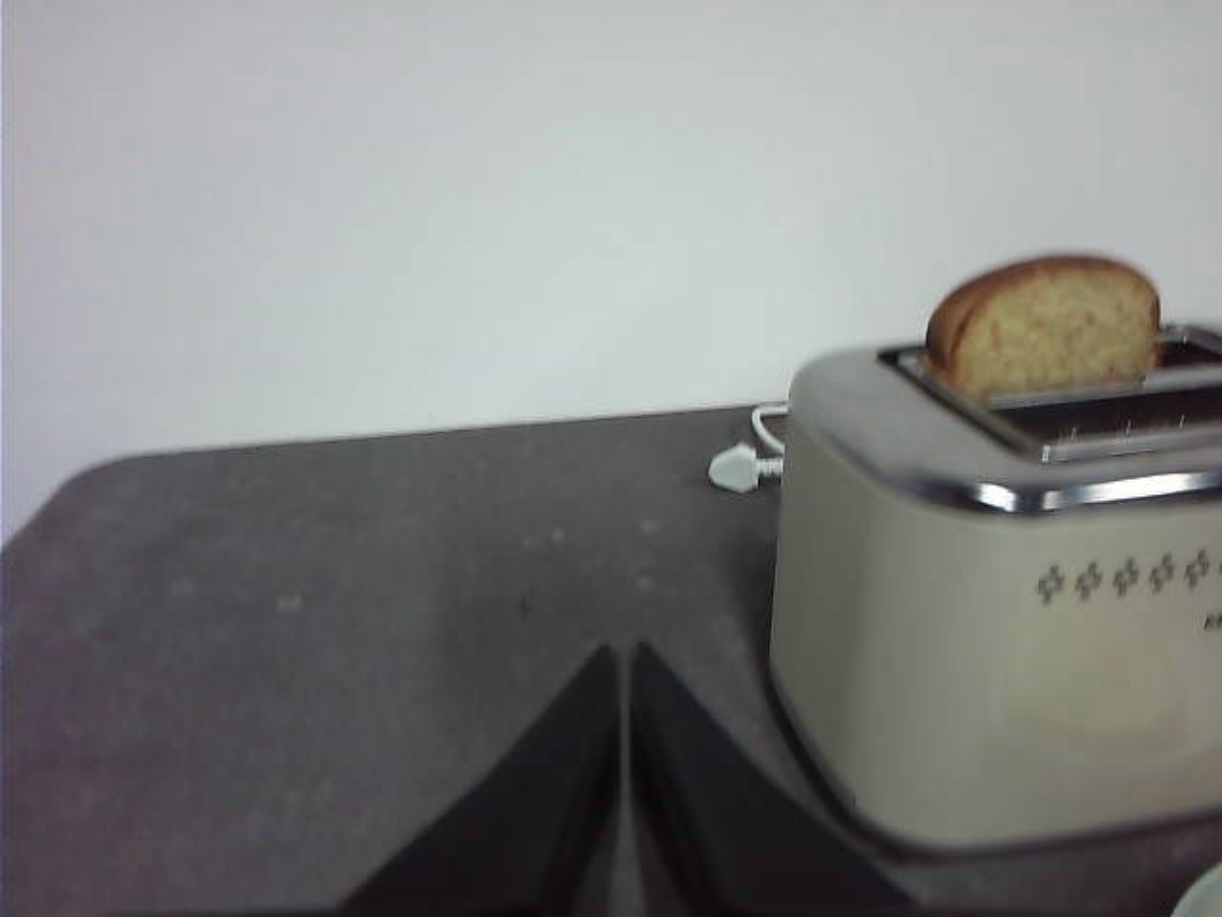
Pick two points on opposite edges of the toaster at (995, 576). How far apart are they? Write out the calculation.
Physical size ~ 17.6 cm
Opposite edges: (995, 400), (995, 845)
Size in pixels = 845 - 400 = 445 px
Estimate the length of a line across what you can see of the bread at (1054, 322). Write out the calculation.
Physical size ~ 9.9 cm
Opposite edges: (927, 338), (1158, 310)
Size in pixels = sqrt((1158 - 927)**2 + (338 - 310)**2) = 233 px
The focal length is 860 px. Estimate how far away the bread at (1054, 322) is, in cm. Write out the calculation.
Distance from the camera = focal length * physical size / size in pixels = 860 * 9.9 / 233 = 36.5 cm
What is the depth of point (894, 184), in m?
0.753
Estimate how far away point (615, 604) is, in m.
0.537
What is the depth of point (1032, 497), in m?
0.279
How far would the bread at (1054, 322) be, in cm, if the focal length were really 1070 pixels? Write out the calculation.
Distance from the camera = focal length * physical size / size in pixels = 1070 * 9.9 / 233 = 45.5 cm
